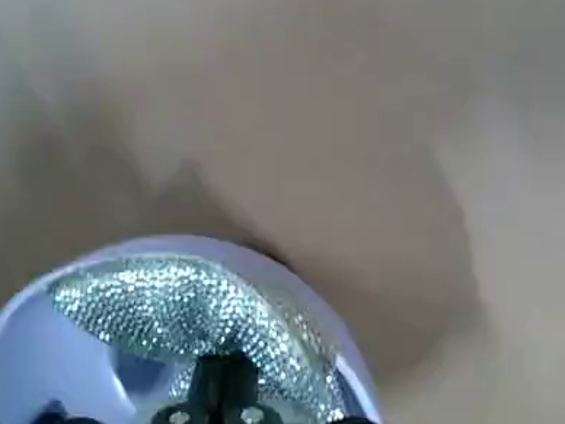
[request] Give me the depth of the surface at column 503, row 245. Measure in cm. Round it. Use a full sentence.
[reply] The picture puts the surface at column 503, row 245 at a depth of 19 centimeters.
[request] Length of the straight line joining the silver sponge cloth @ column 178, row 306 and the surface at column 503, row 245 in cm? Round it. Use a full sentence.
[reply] Measured in 3D, the distance from the silver sponge cloth @ column 178, row 306 to the surface at column 503, row 245 is 11 centimeters.
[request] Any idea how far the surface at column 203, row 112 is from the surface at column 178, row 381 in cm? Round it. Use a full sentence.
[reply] The estimated distance from the surface at column 178, row 381 to the surface at column 203, row 112 is 9 centimeters.
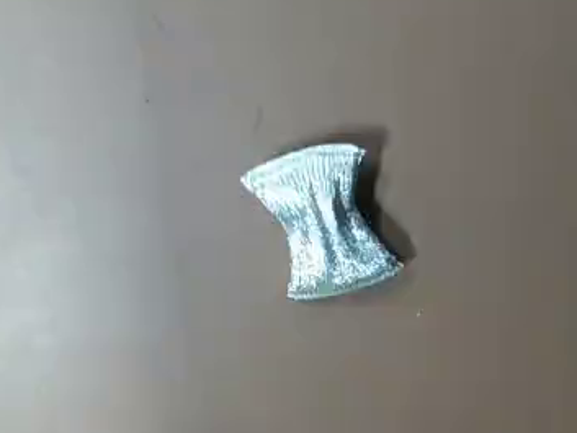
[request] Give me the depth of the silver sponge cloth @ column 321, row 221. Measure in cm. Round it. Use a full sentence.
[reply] The picture puts the silver sponge cloth @ column 321, row 221 at a depth of 48 centimeters.
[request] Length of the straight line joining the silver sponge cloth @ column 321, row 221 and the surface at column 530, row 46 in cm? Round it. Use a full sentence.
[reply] Measured in 3D, the distance from the silver sponge cloth @ column 321, row 221 to the surface at column 530, row 46 is 20 centimeters.
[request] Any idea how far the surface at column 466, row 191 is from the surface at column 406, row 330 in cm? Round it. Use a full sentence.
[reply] The estimated distance from the surface at column 406, row 330 to the surface at column 466, row 191 is 13 centimeters.
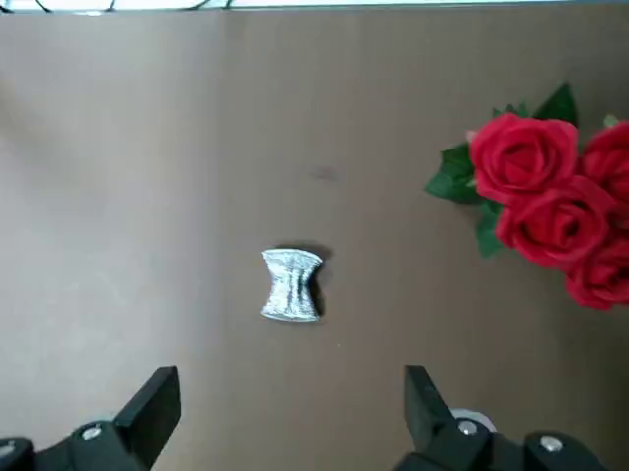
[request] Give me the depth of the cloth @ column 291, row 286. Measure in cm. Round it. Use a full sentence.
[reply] The picture puts the cloth @ column 291, row 286 at a depth of 61 centimeters.
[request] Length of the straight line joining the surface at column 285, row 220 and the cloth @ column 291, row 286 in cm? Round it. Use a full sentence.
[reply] Measured in 3D, the distance from the surface at column 285, row 220 to the cloth @ column 291, row 286 is 11 centimeters.
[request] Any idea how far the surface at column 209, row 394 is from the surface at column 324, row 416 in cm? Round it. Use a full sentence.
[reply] The estimated distance from the surface at column 324, row 416 to the surface at column 209, row 394 is 20 centimeters.
